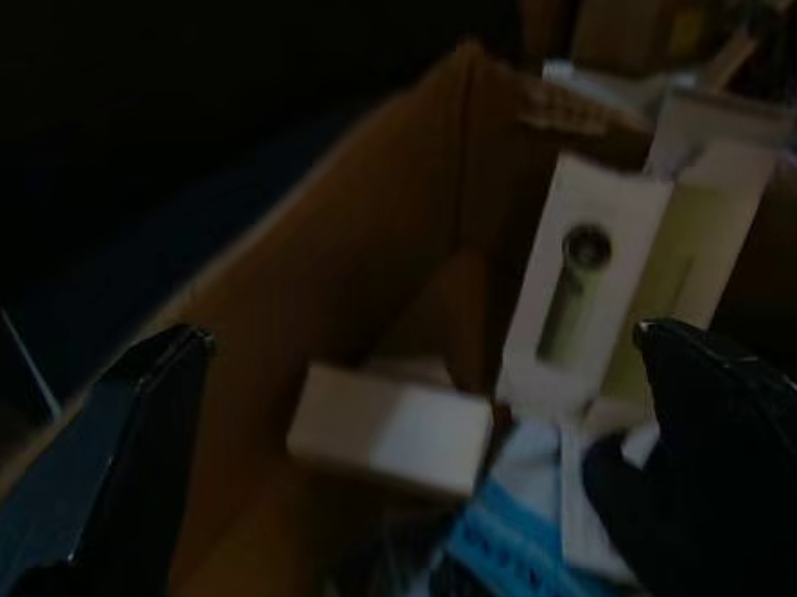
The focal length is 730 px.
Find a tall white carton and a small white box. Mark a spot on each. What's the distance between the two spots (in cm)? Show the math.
Tall white carton: pixel (614, 271), depth ≈ 34.6 cm
Small white box: pixel (388, 429), depth ≈ 35.7 cm
Offset in the image plane ≈ 13.2 cm
Depth offset = 35.7 − 34.6 = 1.1 cm
Straight-line distance = √(offset in the image plane² + depth offset²) = √(13.2² + 1.1²) = 13.2 cm
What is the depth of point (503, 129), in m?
0.390
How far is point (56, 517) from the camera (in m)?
0.068
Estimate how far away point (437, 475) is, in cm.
34.6
